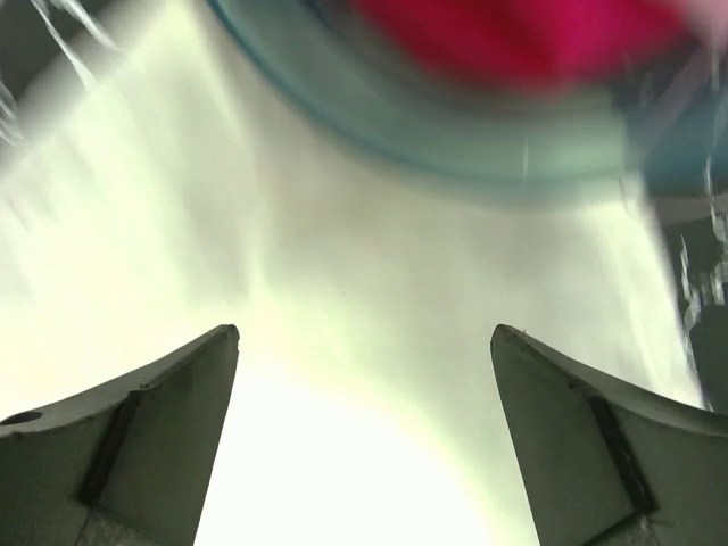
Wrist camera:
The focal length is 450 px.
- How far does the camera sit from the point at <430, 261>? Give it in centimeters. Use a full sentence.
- The distance between the camera and the point at <430, 261> comes out to 20.4cm.
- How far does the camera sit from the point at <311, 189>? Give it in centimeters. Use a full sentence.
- The distance between the camera and the point at <311, 189> comes out to 19.2cm.
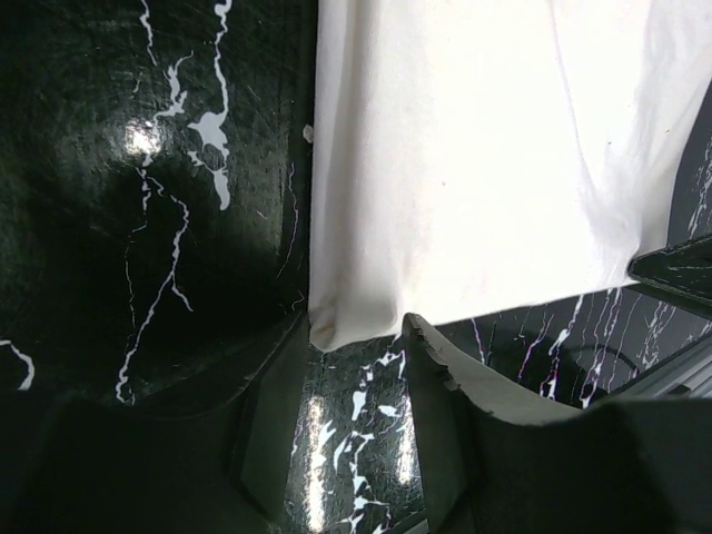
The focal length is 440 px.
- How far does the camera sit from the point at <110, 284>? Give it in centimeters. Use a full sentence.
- The distance between the camera and the point at <110, 284> comes out to 11.4cm.
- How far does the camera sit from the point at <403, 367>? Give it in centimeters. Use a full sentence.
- The distance between the camera and the point at <403, 367> comes out to 19.4cm.
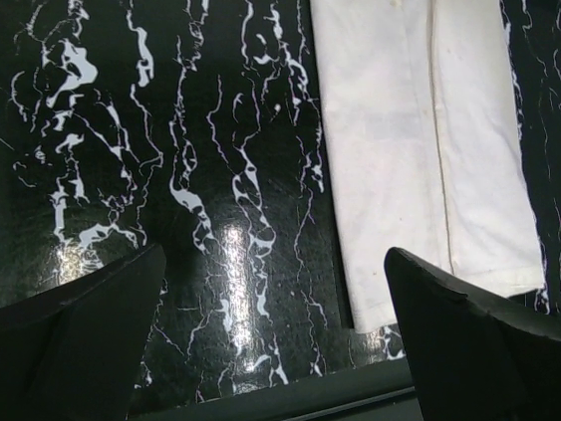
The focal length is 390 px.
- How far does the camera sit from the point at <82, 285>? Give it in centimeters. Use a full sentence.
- The distance between the camera and the point at <82, 285> comes out to 10.0cm.
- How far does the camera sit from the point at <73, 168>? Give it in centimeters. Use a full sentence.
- The distance between the camera and the point at <73, 168> comes out to 31.0cm.
